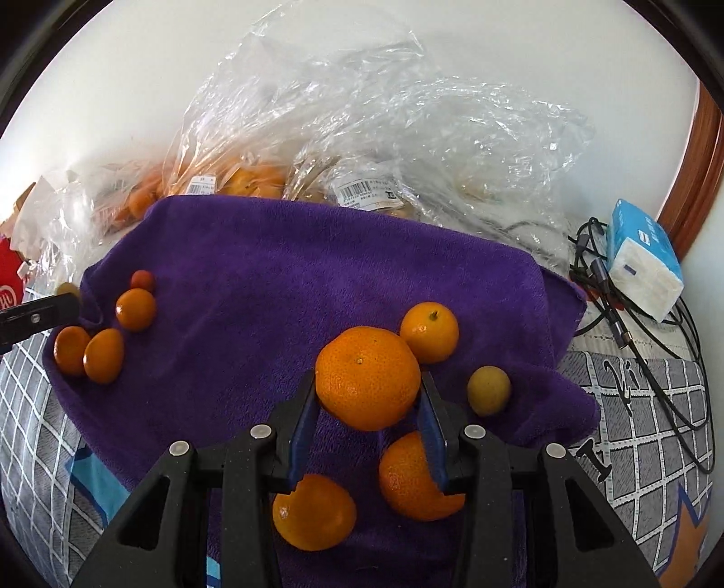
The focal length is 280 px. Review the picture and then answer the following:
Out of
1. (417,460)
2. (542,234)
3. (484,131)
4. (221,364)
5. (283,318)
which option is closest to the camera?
(417,460)

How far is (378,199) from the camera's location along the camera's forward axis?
0.661 feet

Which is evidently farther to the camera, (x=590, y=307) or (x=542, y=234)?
(x=542, y=234)

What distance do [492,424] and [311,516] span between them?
9.6cm

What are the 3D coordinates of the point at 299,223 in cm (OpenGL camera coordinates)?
(-4.8, 6.1, -19.1)

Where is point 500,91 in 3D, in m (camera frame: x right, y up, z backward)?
(0.107, 0.173, -0.153)

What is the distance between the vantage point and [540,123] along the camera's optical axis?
146 millimetres

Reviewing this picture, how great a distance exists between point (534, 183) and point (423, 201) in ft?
0.396

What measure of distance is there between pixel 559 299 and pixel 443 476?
15.4cm

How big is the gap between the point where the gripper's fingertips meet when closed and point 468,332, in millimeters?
69

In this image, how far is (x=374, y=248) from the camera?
18.4cm

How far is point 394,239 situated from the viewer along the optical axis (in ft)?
0.583

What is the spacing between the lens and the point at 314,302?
17.2cm

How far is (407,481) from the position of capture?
8.9 cm

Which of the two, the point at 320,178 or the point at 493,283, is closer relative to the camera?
the point at 493,283

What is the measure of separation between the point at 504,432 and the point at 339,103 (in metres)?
0.293

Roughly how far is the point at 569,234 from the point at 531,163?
104 millimetres

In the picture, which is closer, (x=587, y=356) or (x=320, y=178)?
(x=587, y=356)

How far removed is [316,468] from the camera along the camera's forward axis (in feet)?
0.373

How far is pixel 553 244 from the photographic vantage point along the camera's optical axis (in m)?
0.207

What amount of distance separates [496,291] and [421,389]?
96mm

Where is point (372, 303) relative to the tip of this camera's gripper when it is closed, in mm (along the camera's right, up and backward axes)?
(2, 39, -41)

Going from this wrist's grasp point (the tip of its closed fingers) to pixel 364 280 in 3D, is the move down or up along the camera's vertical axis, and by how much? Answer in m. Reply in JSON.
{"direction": "up", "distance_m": 0.054}

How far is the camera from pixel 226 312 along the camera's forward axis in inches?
6.58

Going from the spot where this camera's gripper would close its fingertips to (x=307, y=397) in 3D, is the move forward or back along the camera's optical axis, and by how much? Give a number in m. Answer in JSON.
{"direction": "back", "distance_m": 0.034}

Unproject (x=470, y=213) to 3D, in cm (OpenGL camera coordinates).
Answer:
(8.4, 7.7, -20.7)

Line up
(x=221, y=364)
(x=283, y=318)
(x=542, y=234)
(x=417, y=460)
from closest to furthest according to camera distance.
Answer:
1. (x=417, y=460)
2. (x=221, y=364)
3. (x=283, y=318)
4. (x=542, y=234)
